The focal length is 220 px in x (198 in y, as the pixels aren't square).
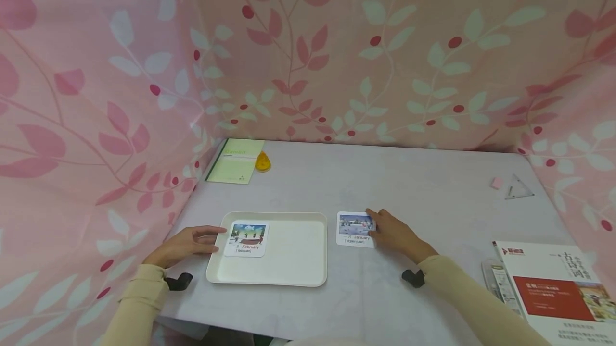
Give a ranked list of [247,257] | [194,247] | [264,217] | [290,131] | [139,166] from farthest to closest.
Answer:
[290,131]
[264,217]
[247,257]
[194,247]
[139,166]

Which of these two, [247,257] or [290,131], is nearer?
[247,257]

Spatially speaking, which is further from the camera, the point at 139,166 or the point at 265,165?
the point at 265,165

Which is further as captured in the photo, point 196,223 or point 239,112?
point 239,112

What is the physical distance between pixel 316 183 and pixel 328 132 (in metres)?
0.208

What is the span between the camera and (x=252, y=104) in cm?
68.3

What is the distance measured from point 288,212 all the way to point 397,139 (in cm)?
43.8

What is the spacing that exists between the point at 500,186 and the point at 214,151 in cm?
89.4

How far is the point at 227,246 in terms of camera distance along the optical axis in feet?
1.876

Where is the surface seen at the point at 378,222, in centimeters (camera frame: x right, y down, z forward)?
(16.4, 13.1, 54.2)

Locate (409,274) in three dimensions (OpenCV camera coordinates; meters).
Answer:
(0.206, 0.233, 0.467)

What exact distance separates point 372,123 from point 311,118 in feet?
0.622

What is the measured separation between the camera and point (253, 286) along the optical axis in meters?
0.506

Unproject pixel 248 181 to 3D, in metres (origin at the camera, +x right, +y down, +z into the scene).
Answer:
(-0.189, 0.026, 0.697)

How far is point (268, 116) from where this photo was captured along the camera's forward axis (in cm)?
71.1

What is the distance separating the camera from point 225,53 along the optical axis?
54.9 centimetres

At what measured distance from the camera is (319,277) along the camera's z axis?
19.78 inches

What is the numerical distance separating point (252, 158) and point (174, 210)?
11.00 inches

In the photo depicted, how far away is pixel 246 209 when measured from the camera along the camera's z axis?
2.085 feet

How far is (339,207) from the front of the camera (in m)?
0.616

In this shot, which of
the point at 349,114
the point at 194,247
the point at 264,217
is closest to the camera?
the point at 194,247

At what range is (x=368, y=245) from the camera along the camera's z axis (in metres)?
0.553

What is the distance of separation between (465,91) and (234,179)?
0.685 meters
